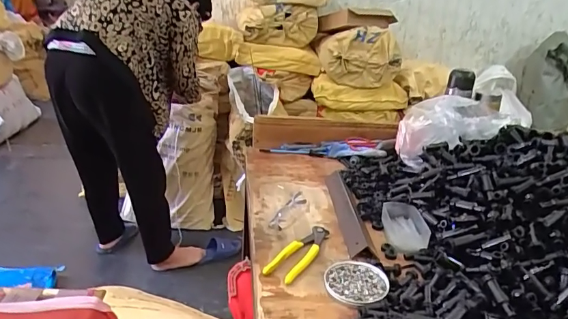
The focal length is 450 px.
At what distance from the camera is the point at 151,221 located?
5.578 ft

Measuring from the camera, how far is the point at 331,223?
0.81 meters

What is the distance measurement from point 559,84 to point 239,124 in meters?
1.66

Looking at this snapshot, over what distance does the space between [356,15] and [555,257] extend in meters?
1.51

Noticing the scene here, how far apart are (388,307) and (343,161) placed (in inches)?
20.62

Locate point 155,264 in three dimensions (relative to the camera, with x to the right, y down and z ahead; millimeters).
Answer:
(-512, 422, 1783)

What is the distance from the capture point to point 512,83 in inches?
96.52

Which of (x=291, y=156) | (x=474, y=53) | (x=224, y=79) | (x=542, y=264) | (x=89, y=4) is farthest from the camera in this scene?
(x=474, y=53)

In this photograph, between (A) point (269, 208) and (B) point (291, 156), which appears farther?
(B) point (291, 156)

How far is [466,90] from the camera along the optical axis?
3.474ft

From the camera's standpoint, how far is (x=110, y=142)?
5.275ft

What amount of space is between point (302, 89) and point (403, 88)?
50.9 centimetres

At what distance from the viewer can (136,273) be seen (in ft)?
5.82

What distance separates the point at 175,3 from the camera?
158.1cm

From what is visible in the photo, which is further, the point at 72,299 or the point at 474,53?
the point at 474,53

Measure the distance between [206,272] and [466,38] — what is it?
190.1 cm

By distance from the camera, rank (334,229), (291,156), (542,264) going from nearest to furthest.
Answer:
1. (542,264)
2. (334,229)
3. (291,156)

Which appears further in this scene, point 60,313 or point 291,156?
point 291,156

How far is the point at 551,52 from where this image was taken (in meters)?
2.24

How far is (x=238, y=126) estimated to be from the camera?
192.5 cm

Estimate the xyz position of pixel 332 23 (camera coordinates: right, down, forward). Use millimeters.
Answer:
(257, -716, 2344)

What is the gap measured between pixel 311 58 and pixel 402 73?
1.419ft

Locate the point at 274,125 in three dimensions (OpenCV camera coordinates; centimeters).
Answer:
(-2.5, -8.8, 113.2)
